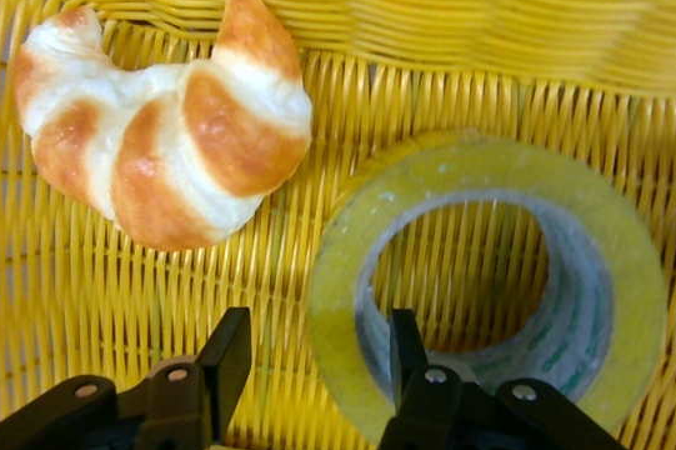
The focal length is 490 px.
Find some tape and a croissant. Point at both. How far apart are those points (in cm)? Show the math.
Tape: pixel (619, 279), depth ≈ 15.0 cm
Croissant: pixel (164, 148), depth ≈ 14.8 cm
Offset across the image ≈ 14.7 cm
Depth offset = 15.0 − 14.8 = 0.2 cm
Total distance = √(offset across the image² + depth offset²) = √(14.7² + 0.2²) = 14.7 cm
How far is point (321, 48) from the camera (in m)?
0.184
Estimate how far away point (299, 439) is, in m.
0.211
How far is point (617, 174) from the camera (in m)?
0.189
